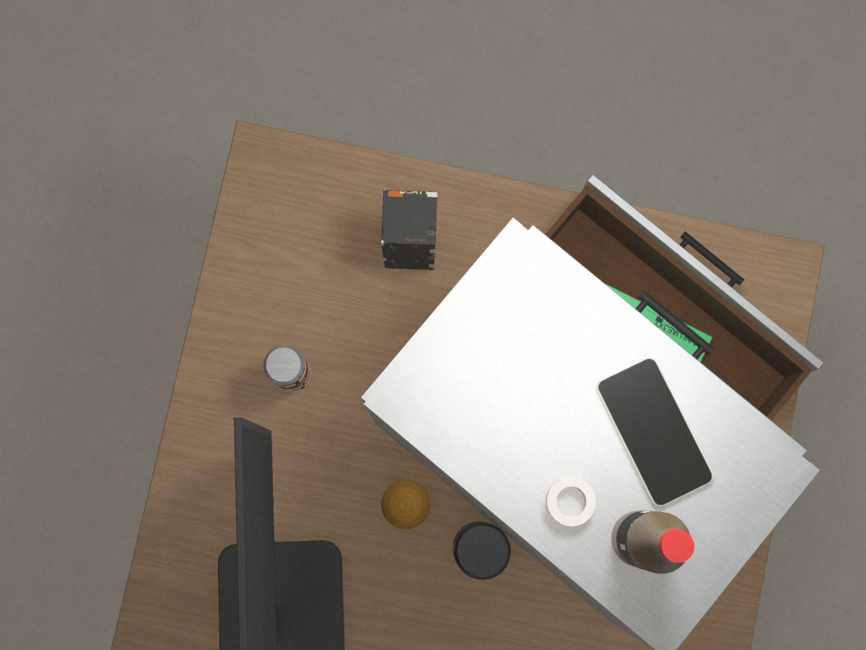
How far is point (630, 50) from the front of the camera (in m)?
2.996

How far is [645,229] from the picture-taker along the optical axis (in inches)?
73.45

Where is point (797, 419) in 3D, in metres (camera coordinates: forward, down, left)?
(2.905, 0.195, -0.751)

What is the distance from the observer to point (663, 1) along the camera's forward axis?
301.0cm

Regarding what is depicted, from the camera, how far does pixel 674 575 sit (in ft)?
4.957

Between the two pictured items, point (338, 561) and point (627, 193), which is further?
point (627, 193)

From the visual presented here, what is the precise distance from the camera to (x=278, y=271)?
6.537 feet

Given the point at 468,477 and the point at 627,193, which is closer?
the point at 468,477

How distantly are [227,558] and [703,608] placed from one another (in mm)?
713

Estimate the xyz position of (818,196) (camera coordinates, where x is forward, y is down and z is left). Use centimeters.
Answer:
(296.2, -26.9, -80.8)

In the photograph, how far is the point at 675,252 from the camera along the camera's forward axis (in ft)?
6.098

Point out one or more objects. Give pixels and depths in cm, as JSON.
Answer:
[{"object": "bottle", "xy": [652, 541], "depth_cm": 133.3}, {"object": "can", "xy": [481, 550], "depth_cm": 183.9}]

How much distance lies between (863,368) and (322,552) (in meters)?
1.450

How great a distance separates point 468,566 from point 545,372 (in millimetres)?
406

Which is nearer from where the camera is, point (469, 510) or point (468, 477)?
point (468, 477)

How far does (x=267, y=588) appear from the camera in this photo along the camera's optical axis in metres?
1.729

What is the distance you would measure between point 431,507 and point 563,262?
1.758 feet

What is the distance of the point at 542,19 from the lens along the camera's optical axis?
9.852ft
